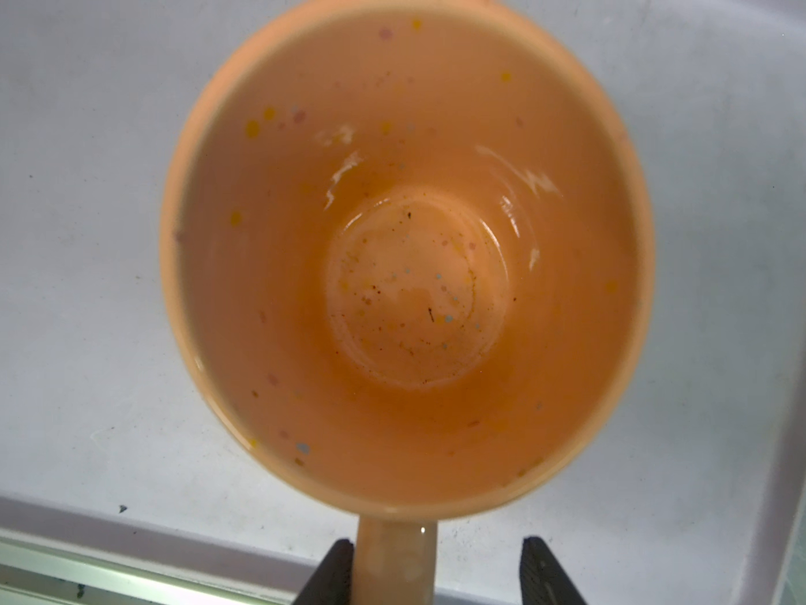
Query: In the gripper's camera frame: up or down to point at the rounded beige mug?
A. up B. down
Result: A
Query: how far do I still have to push forward to be even with the rounded beige mug
A. 13.3 centimeters B. 2.7 centimeters C. 7.8 centimeters D. 4.6 centimeters
Result: C
Query: What lateral correction lines the TCP up with the rounded beige mug?
Result: left: 1.3 centimeters
